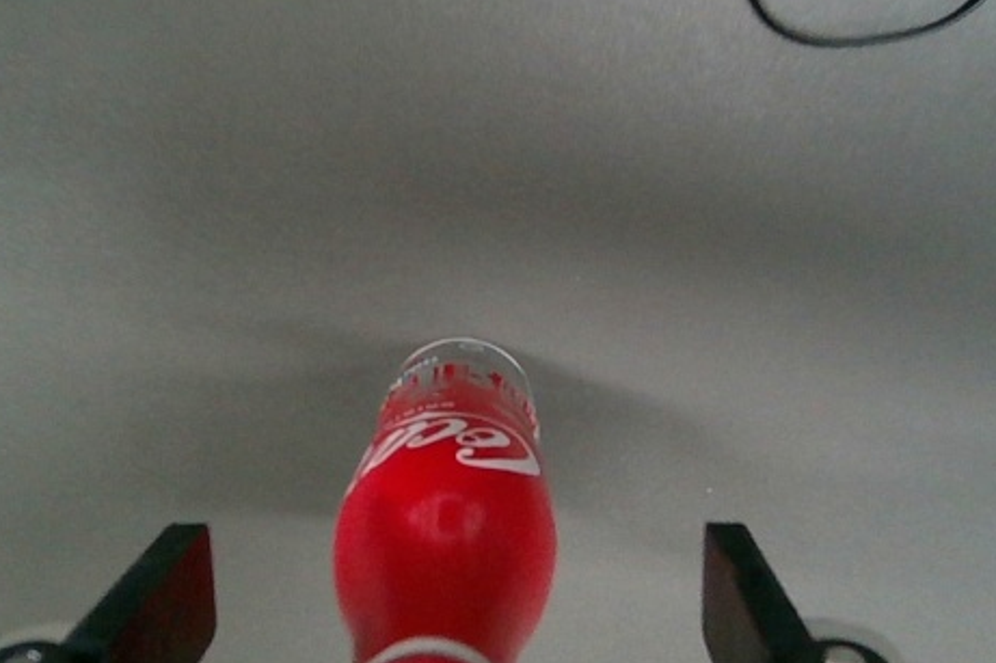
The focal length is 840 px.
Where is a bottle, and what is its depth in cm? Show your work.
Pixel: (443, 549)
Edge pixels: (335, 553), (553, 557)
Span in the image = √((553 − 335)² + (557 − 553)²) = 218 px
Actual span ≈ 4.4 cm
Depth = focal length × actual span ÷ span in the image = 840 × 4.4 ÷ 218 = 17.0 cm
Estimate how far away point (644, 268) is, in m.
0.286
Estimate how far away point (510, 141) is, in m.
0.279
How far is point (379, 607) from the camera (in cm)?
14.9
